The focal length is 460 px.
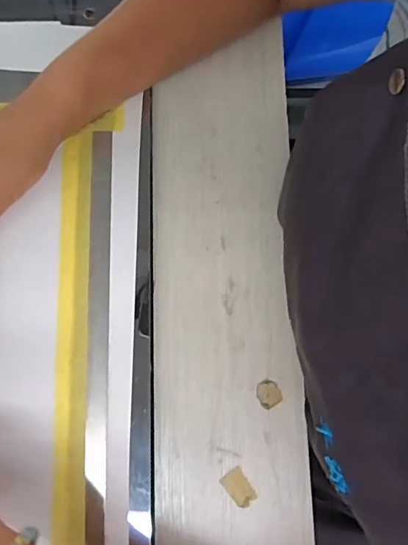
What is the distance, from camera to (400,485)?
0.772 feet

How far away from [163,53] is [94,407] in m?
0.267

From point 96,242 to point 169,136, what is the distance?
0.111 m

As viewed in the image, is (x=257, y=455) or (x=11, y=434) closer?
(x=11, y=434)

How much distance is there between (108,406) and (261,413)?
115mm

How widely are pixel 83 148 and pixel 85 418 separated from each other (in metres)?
0.207

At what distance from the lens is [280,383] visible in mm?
372

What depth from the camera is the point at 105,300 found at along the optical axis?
35.2 centimetres

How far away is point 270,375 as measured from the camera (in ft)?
1.219

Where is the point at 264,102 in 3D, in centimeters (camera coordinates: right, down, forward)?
(4.6, -14.4, 39.1)

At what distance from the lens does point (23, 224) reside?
325 millimetres

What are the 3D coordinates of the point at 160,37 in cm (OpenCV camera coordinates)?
(-3.4, -16.9, 31.8)

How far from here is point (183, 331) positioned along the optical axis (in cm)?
36.5

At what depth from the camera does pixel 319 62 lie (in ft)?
2.151

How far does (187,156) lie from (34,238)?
0.468 feet

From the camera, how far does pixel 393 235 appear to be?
0.231 m

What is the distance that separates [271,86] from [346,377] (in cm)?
25.1

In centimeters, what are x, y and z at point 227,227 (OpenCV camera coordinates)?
(1.4, -3.8, 38.0)

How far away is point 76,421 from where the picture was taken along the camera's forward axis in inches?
13.19
